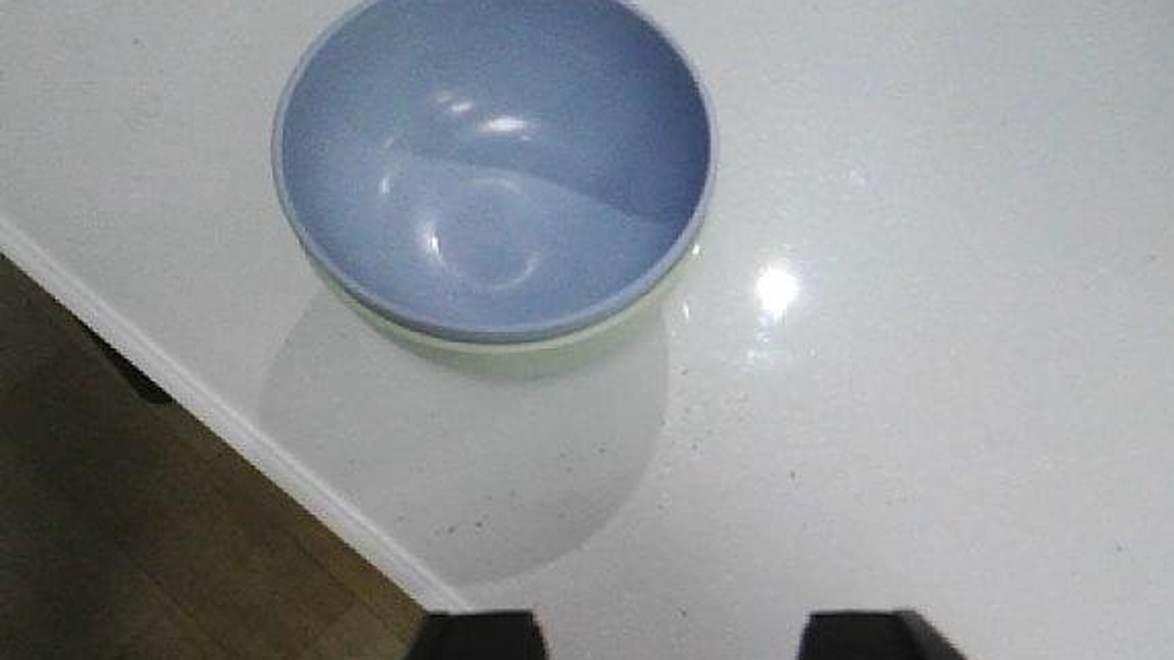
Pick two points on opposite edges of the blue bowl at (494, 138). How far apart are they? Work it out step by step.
Real size ≈ 13.3 cm
Edge pixels: (273, 155), (714, 155)
Apparent size = 714 − 273 = 441 px
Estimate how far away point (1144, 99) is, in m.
0.42
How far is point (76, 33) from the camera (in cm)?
41.4
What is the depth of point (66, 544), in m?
1.10
